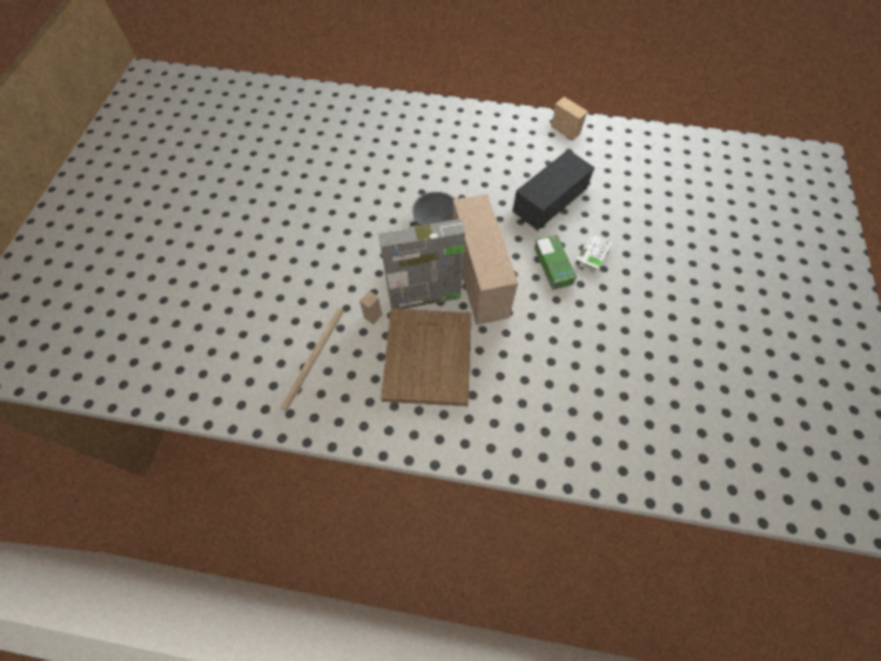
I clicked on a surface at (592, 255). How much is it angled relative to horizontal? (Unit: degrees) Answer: approximately 0 degrees
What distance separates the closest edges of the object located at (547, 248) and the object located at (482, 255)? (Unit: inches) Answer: approximately 4.2 inches
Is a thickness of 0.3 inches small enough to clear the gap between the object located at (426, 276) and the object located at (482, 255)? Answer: yes
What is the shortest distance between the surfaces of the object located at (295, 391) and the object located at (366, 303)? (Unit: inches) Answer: approximately 1.9 inches
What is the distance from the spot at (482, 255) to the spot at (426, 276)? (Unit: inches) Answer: approximately 4.7 inches
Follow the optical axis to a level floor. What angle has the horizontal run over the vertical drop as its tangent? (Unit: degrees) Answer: approximately 27 degrees
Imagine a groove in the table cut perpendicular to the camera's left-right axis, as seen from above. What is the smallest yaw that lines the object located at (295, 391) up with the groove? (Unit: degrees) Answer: approximately 23 degrees
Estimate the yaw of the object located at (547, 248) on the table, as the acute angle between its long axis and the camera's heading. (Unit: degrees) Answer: approximately 16 degrees
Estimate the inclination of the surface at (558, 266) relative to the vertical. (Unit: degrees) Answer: approximately 89 degrees
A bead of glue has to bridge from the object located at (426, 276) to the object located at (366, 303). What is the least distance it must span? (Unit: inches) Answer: approximately 0.9 inches
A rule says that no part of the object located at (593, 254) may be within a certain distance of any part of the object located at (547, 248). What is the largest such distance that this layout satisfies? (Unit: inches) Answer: approximately 0.9 inches
